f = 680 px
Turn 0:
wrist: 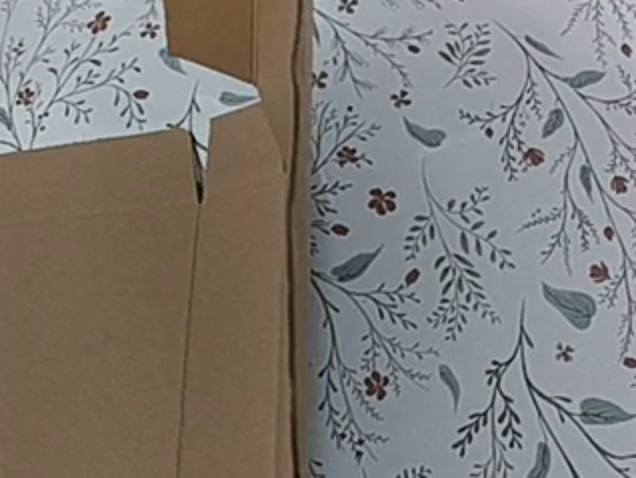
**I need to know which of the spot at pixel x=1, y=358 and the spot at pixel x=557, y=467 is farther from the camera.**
I'd go with the spot at pixel x=1, y=358.

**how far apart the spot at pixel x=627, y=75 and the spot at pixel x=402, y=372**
Estimated: 9.2 inches.

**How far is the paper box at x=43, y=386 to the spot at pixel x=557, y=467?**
About 11.8 inches.

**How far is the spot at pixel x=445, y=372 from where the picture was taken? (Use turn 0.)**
The depth is 13.9 inches.

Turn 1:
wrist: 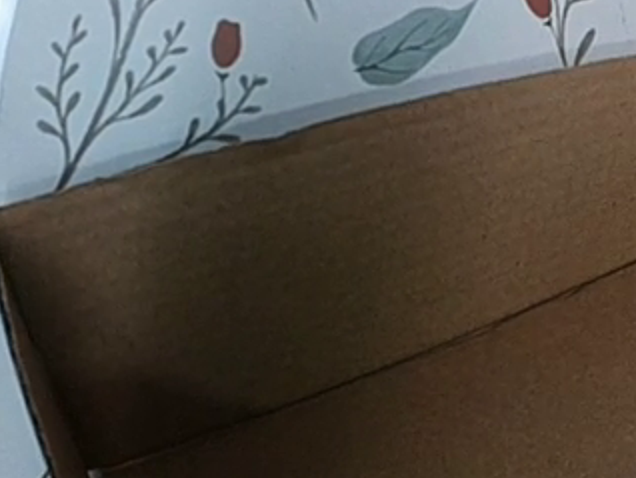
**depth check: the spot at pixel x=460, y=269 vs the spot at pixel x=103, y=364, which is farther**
The spot at pixel x=460, y=269.

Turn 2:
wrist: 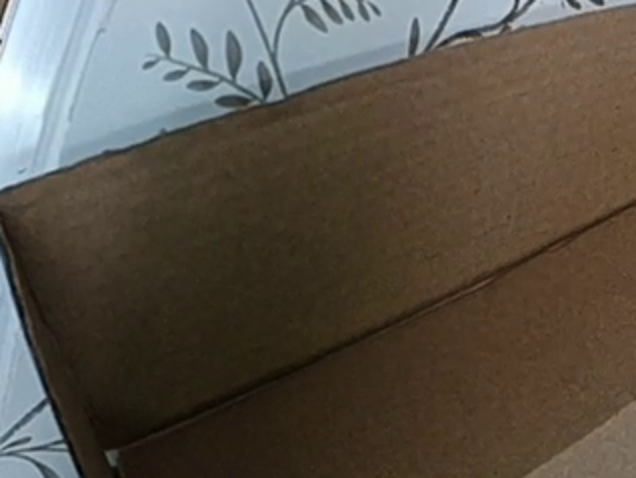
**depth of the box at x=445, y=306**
Roughly 5.8 inches.

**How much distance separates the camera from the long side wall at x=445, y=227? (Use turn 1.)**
I'd estimate 5.5 inches.

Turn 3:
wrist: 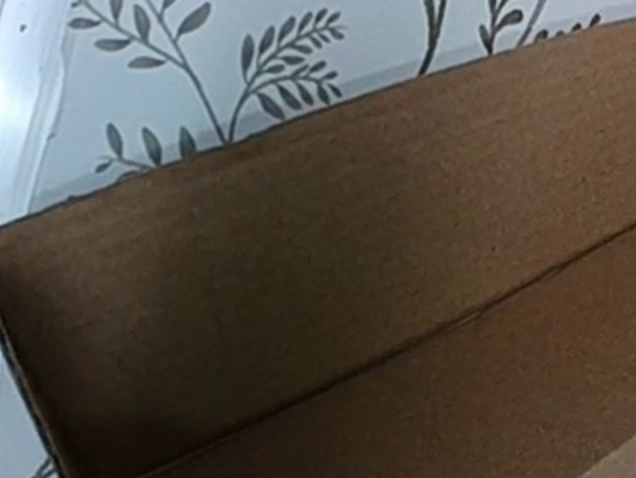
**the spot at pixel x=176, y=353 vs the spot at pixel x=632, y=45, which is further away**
Farther: the spot at pixel x=632, y=45

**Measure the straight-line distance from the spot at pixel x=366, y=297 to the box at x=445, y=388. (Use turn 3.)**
I get 0.9 inches.

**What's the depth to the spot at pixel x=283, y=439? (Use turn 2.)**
4.7 inches or so.

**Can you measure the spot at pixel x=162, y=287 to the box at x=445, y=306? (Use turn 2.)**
Somewhere around 2.4 inches.

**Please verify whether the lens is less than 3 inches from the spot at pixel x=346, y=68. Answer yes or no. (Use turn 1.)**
no

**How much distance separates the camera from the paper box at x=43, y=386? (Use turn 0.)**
Somewhere near 15.2 inches.

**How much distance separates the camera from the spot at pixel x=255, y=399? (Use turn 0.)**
Roughly 14.5 inches from the viewpoint.

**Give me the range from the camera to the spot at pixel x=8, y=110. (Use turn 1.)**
I'd say 4.2 inches.

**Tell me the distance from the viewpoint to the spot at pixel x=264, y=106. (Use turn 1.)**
Around 4.9 inches.

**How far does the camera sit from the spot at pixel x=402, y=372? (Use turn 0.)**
I'd say 14.0 inches.

